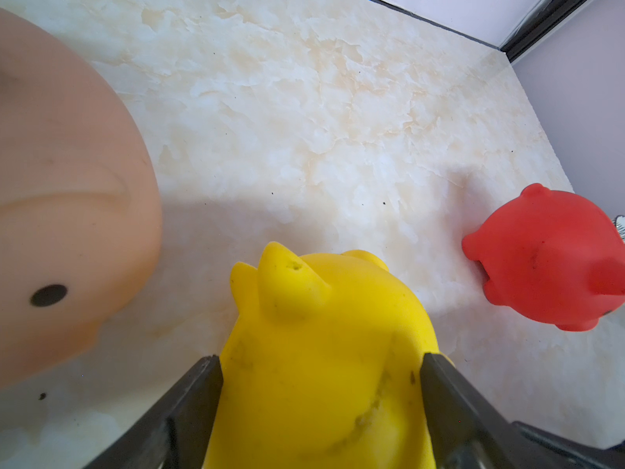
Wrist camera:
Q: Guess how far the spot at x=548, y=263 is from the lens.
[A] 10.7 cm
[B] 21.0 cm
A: B
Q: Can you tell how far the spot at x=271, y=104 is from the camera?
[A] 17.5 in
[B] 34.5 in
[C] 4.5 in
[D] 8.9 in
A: D
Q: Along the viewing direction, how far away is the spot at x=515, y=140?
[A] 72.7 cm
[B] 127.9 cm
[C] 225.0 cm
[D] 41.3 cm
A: D
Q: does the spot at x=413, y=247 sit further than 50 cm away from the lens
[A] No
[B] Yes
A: A
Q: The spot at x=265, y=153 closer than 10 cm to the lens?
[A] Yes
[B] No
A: B
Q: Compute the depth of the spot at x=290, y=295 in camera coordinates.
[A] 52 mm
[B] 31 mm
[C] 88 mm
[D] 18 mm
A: C
